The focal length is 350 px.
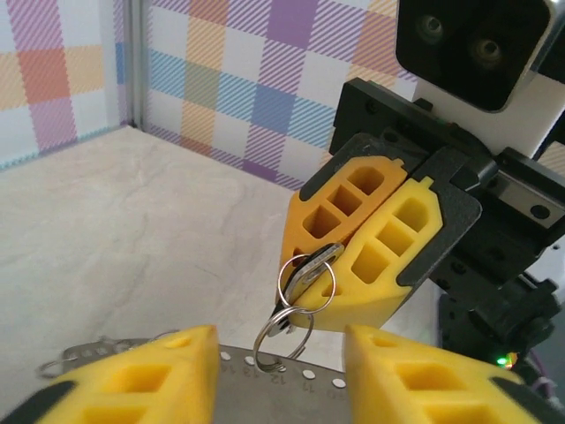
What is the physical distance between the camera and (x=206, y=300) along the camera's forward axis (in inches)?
17.21

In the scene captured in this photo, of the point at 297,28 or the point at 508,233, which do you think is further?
the point at 297,28

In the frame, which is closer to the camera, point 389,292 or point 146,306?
point 389,292

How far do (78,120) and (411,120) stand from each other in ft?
2.495

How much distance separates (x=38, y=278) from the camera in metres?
0.410

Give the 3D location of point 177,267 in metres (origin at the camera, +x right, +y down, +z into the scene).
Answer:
(-0.137, 0.074, 0.472)

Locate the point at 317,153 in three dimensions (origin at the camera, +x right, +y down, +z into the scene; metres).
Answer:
(0.085, -0.128, 0.744)

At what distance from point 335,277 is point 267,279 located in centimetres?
38.9

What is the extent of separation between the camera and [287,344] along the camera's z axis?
40.9 centimetres

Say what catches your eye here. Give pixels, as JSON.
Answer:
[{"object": "strip", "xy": [291, 392]}]

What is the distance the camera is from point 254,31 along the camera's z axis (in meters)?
0.678

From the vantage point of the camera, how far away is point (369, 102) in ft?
0.485

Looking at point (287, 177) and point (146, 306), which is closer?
point (146, 306)

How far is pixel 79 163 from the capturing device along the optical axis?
62.6 cm

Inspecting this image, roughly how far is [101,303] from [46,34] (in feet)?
1.620

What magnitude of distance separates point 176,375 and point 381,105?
124mm

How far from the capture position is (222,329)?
0.407 metres

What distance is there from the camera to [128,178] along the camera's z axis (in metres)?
0.622
